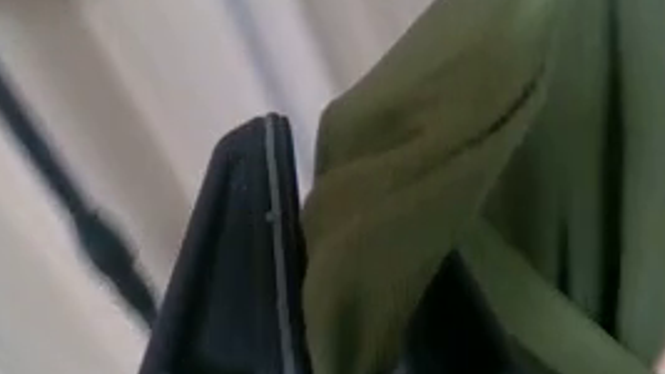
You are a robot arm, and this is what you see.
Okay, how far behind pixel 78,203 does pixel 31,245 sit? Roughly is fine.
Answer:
0.29 m
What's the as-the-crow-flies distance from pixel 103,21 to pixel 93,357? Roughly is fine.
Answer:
0.44 m
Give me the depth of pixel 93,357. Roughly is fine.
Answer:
0.96 m
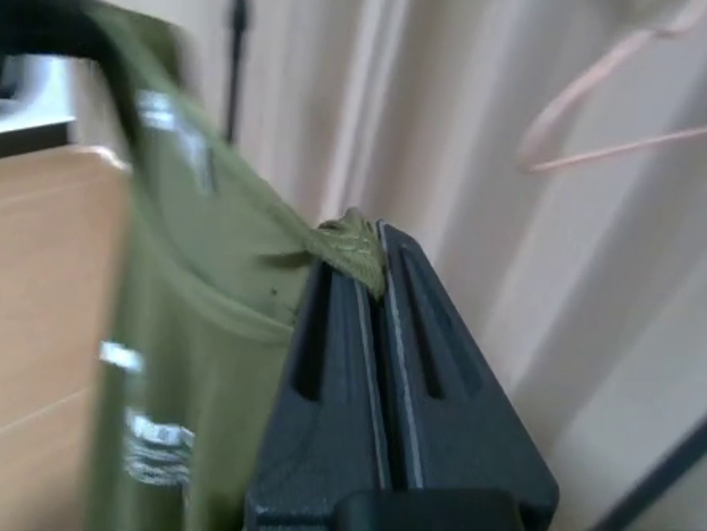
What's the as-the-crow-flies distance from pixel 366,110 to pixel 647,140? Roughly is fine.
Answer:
0.40 m
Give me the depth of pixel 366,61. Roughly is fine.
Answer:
0.77 m
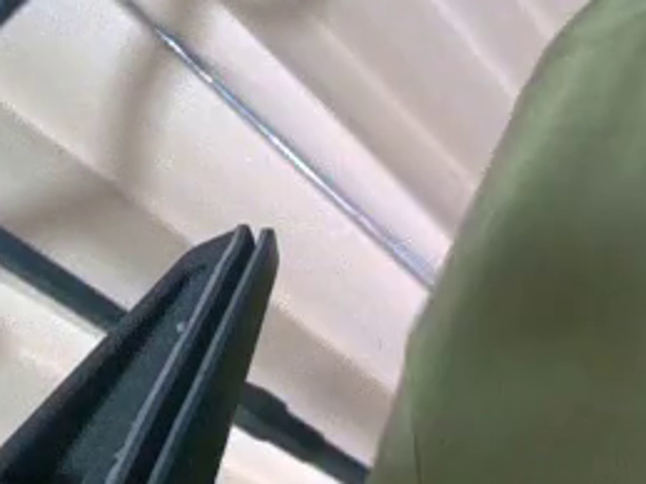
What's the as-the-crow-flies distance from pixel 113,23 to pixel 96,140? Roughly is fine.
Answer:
0.11 m
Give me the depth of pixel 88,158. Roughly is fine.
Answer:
0.74 m
